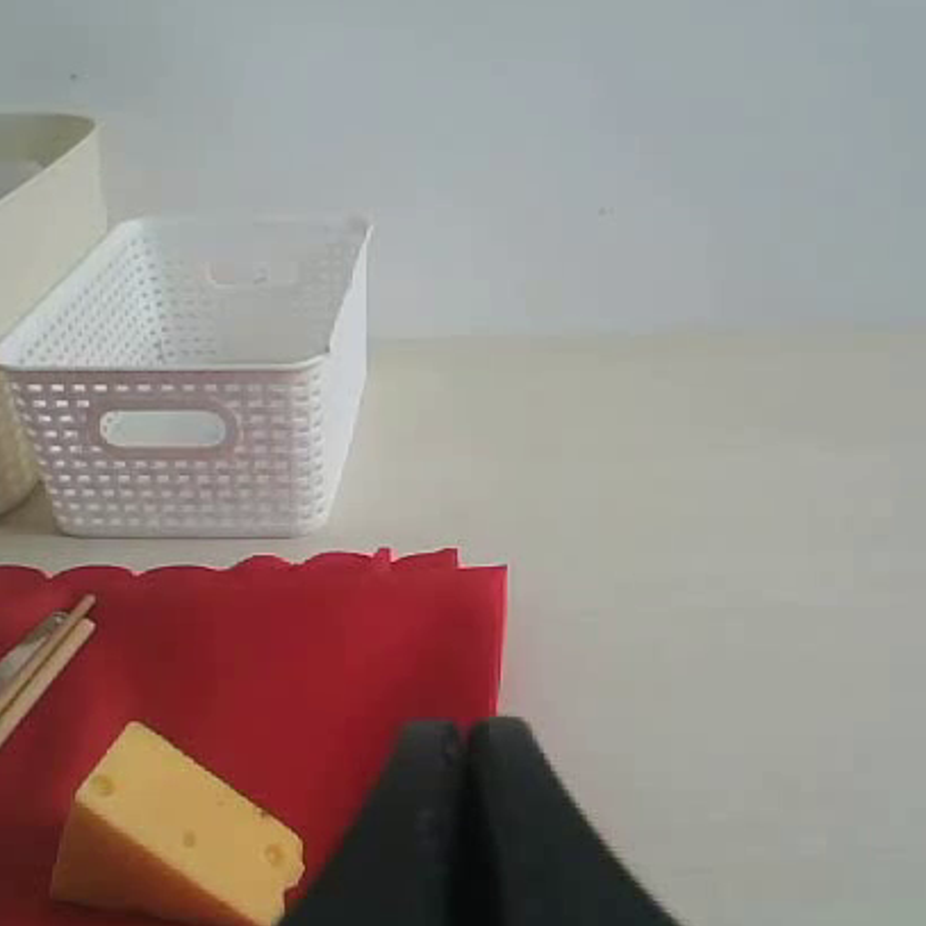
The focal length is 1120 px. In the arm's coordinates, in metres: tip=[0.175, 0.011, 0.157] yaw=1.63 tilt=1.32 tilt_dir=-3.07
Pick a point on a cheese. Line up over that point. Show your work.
Cheese: pixel (176, 829)
Going straight down, the gripper lands: below the image
Offset right in the image ≈ -0.081 m
Offset up in the image ≈ 0.134 m
Image right, in the arm's axes = (cos(yaw), sin(yaw)) = (cos(1.63), sin(1.63)) = (-0.059, 0.998)
Image up, in the arm's axes = (-sin(yaw), cos(yaw)) = (-0.998, -0.059)
Move = offset right · image right + offset up · image up = -0.081 · (-0.059, 0.998) + 0.134 · (-0.998, -0.059) = (-0.129, -0.089) m
Goal = tip + move = (0.175, 0.011) + (-0.129, -0.089) = (0.046, -0.078) m
Distance to move = √((-0.129)² + (-0.089)²) = 0.157 m
Lined up already (within 0.02 m)? 0.157 ≥ 0.02, so no
